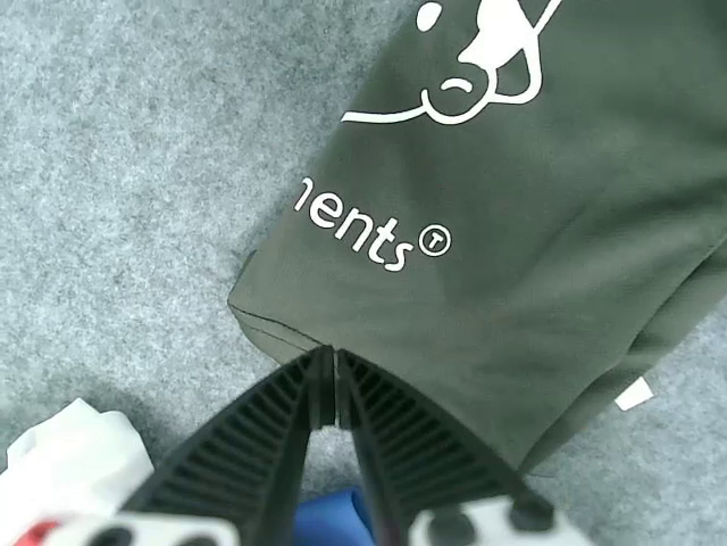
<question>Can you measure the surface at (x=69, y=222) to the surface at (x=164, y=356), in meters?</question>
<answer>Roughly 0.074 m.</answer>
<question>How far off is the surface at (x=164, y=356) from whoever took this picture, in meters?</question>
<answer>Maybe 0.245 m.</answer>
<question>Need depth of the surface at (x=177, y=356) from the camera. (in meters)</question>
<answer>That's 0.244 m.</answer>
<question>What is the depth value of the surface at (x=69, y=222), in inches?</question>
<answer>It's 9.2 in away.</answer>
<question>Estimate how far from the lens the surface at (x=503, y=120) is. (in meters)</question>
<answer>I'd estimate 0.202 m.</answer>
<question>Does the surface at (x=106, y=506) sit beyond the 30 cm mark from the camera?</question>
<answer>no</answer>
